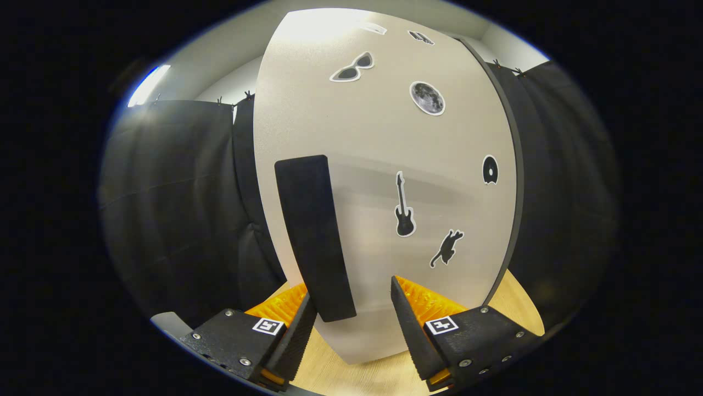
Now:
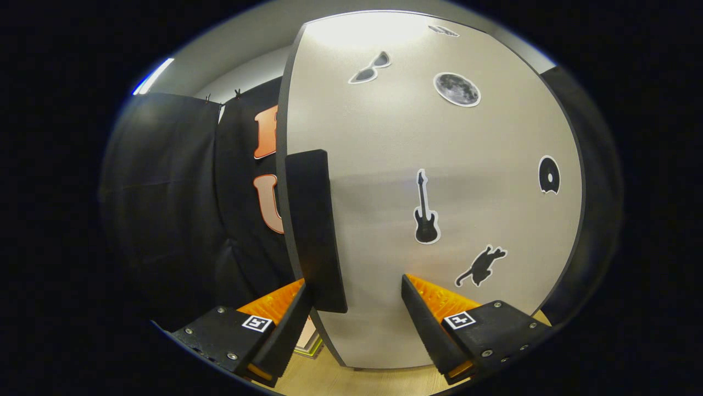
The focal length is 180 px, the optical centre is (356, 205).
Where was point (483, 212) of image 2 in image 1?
[458, 199]
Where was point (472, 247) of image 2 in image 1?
[449, 228]
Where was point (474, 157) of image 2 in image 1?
[450, 154]
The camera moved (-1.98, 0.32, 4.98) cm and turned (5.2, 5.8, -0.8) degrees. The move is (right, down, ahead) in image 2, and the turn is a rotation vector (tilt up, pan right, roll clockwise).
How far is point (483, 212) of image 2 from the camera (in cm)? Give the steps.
Same point in image 1: (458, 199)
Lens distortion: too large to triangulate
Estimated depth ~ 12.6 cm
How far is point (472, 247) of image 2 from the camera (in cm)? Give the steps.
Same point in image 1: (449, 228)
Lens distortion: too large to triangulate
Estimated depth ~ 13.2 cm
